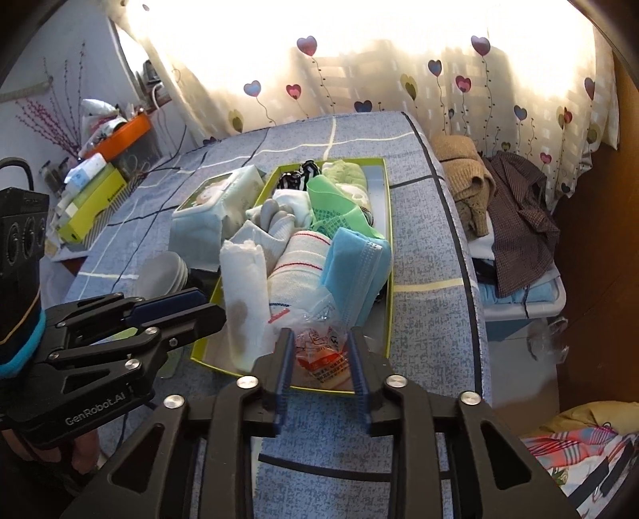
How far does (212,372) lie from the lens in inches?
7.78

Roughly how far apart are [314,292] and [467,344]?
0.413 ft

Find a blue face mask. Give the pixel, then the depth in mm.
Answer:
(355, 259), 154 mm

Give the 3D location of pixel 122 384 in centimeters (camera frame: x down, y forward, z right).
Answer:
(4.4, 6.6, -7.7)

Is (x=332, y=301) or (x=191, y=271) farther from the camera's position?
(x=191, y=271)

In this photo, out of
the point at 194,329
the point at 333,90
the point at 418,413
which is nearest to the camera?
the point at 418,413

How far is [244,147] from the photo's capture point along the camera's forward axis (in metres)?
0.502

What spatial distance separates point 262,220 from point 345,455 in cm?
20.8

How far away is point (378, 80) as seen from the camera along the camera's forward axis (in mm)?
471

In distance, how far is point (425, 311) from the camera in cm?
19.1

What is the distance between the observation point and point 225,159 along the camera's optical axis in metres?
0.487

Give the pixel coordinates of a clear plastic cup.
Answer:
[164,276]

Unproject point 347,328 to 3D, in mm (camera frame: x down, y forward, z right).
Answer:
(39, 166, 20)

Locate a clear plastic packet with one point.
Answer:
(320, 351)

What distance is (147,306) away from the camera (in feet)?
0.426

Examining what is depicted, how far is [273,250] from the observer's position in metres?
0.195

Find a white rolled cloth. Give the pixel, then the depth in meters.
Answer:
[244, 304], 0.175 meters

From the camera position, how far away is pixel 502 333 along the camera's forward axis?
0.616 m

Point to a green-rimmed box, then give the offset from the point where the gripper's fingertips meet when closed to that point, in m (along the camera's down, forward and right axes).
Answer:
(378, 197), offset (-0.129, 0.161, 0.073)

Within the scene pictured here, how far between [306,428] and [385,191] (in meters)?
0.249

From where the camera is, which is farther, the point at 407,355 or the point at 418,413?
the point at 407,355

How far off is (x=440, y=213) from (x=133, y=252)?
0.483m
